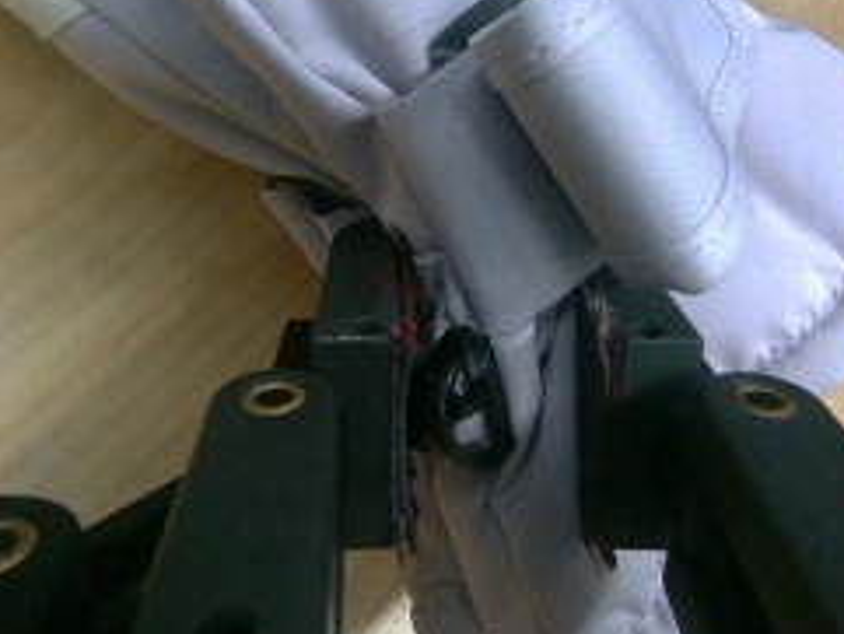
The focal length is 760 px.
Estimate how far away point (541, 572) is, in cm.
9.0
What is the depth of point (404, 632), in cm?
13.6
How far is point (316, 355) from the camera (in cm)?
7.8
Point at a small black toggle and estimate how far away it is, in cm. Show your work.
Pixel: (467, 401)
Endpoints: (462, 327), (462, 460)
Size in pixels = 460 - 327 = 133 px
Actual size ≈ 1.6 cm
Distance from the camera = focal length · actual size / size in pixels = 760 · 1.6 / 133 = 9.1 cm
